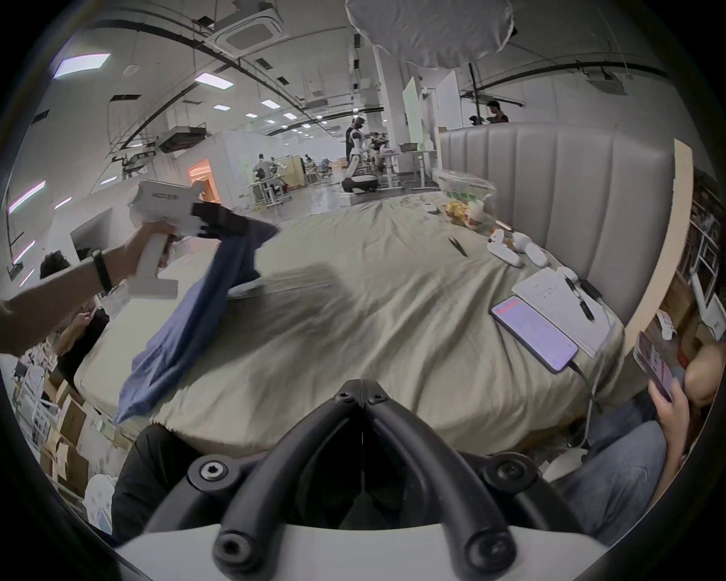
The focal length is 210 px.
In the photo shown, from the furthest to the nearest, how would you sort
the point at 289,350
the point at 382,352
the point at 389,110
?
the point at 389,110, the point at 289,350, the point at 382,352

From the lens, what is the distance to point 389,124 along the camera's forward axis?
14.948 feet

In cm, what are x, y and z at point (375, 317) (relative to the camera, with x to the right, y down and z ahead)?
(2.2, 4.8, 38.3)

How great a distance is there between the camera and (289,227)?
0.99m

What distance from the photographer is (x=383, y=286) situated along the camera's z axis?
0.46m

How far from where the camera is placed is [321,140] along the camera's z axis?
19.110 ft

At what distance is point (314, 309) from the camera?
0.43 m

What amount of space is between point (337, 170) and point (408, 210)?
634.9cm

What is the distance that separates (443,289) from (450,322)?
3.59 inches

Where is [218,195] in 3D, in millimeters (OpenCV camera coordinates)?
(-4808, -3162, 5638)

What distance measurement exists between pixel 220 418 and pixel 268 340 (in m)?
0.17

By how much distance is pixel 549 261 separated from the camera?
0.40 metres

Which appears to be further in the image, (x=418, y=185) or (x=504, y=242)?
(x=418, y=185)

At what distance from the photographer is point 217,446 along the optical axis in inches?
8.40

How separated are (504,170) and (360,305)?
24.88 inches

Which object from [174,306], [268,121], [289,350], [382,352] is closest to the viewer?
[382,352]

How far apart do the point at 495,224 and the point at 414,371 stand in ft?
1.87

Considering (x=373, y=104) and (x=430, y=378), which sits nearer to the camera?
(x=430, y=378)

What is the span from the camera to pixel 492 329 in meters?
0.31

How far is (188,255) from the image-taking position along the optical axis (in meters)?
1.19

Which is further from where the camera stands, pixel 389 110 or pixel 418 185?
pixel 389 110

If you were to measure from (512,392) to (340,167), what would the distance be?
714.4 cm

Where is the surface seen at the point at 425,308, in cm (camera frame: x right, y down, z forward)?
(11.3, 3.1, 37.6)
